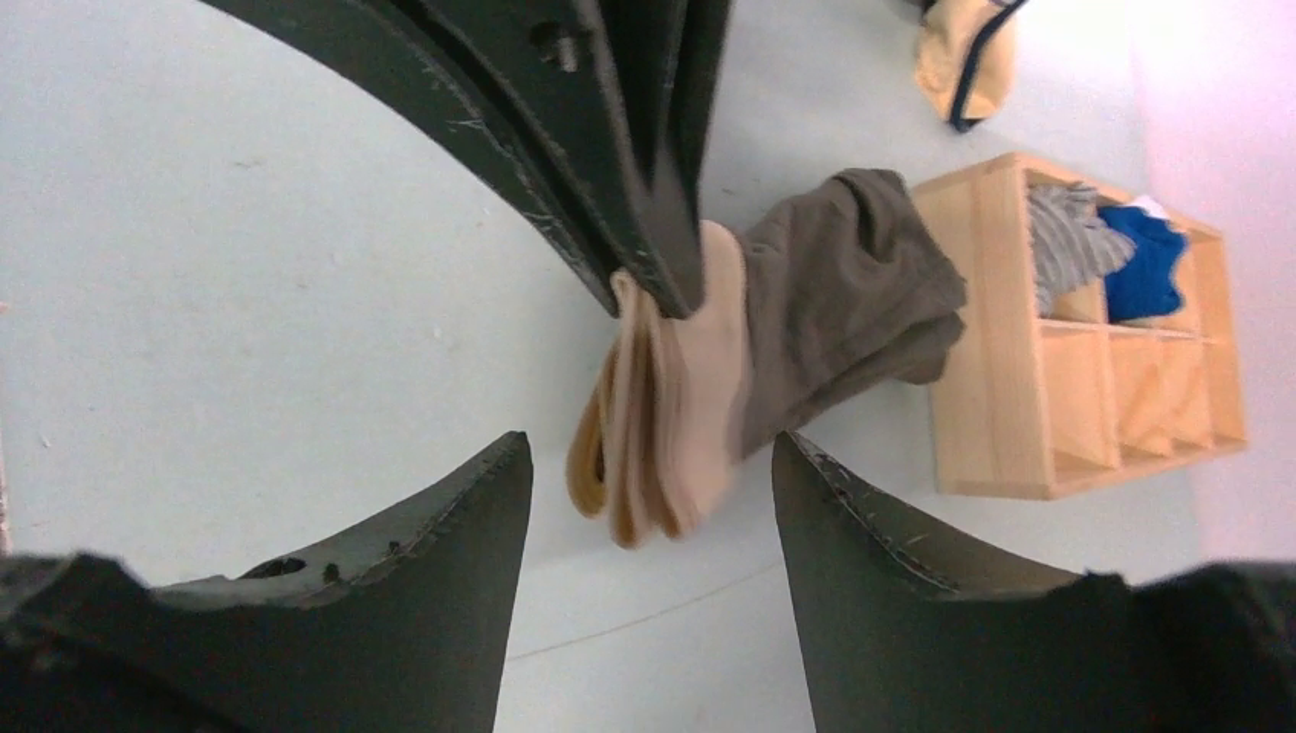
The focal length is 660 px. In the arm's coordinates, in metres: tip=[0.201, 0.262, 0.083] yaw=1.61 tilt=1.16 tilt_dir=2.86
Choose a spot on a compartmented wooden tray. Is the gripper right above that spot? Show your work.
Compartmented wooden tray: pixel (1082, 403)
Spot straight below the gripper: (644, 445)
Error right in the image ~ 0.284 m
Error up in the image ~ 0.030 m
Image right, in the arm's axes = (cos(yaw), sin(yaw)) = (cos(1.61), sin(1.61)) = (-0.039, 0.999)
Image up, in the arm's axes = (-sin(yaw), cos(yaw)) = (-0.999, -0.039)
Move = error right * image right + error up * image up = 0.284 * (-0.039, 0.999) + 0.030 * (-0.999, -0.039) = (-0.041, 0.283) m
New position = tip + move = (0.201, 0.262) + (-0.041, 0.283) = (0.160, 0.545) m
Distance to move = sqrt((-0.041)**2 + 0.283**2) = 0.286 m
Lined up (within 0.02 m)? 0.286 >= 0.02, so no
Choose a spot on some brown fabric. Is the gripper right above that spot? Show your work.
Brown fabric: pixel (856, 293)
Spot straight below the gripper: (644, 445)
Error right in the image ~ 0.111 m
Error up in the image ~ 0.061 m
Image right, in the arm's axes = (cos(yaw), sin(yaw)) = (cos(1.61), sin(1.61)) = (-0.039, 0.999)
Image up, in the arm's axes = (-sin(yaw), cos(yaw)) = (-0.999, -0.039)
Move = error right * image right + error up * image up = 0.111 * (-0.039, 0.999) + 0.061 * (-0.999, -0.039) = (-0.065, 0.109) m
New position = tip + move = (0.201, 0.262) + (-0.065, 0.109) = (0.136, 0.371) m
Distance to move = sqrt((-0.065)**2 + 0.109**2) = 0.127 m
Lined up (within 0.02 m)? 0.127 >= 0.02, so no
